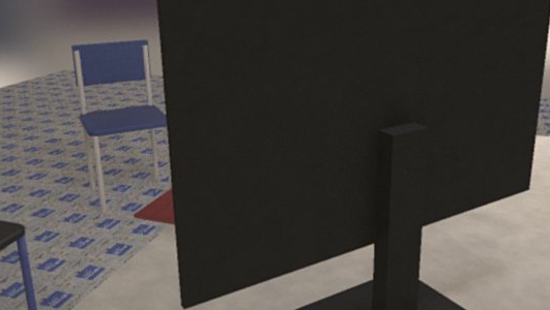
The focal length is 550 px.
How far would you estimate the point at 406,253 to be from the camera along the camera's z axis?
68.6 centimetres

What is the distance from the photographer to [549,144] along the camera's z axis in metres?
1.431

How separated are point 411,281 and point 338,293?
134 mm

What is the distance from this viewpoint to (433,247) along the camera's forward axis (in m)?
0.944

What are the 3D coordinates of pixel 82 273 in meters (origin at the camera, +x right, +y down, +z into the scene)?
(-0.832, 0.511, 2.429)

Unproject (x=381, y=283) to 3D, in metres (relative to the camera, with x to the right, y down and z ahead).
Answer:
(0.131, 0.158, 0.691)

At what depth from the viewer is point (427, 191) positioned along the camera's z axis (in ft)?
2.346

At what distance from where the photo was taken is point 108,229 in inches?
110.53

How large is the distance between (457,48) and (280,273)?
0.344 meters

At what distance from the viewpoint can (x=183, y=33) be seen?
48.7 centimetres

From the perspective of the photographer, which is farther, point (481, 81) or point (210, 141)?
point (481, 81)

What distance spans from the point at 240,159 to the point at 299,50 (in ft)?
0.411

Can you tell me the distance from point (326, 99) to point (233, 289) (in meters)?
0.226

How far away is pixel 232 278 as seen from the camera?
59.2 cm

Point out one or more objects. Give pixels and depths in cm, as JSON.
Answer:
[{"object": "monitor", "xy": [341, 128], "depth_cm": 61.2}]

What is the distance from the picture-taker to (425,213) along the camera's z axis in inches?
28.54
